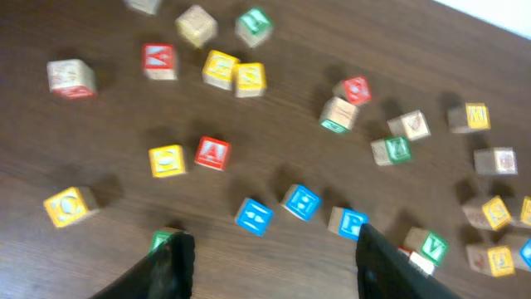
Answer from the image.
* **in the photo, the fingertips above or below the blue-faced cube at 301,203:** Below.
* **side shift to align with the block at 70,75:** 8.2 inches to the left.
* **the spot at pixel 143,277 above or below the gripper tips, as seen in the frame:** Below.
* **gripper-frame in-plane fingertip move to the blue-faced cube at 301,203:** 1.6 inches to the right / 4.5 inches down.
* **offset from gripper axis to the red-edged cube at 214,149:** 2.2 inches to the left / 2.3 inches down.
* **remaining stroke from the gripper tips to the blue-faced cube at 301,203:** 6.9 inches.
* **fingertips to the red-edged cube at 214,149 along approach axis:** 7.7 inches.
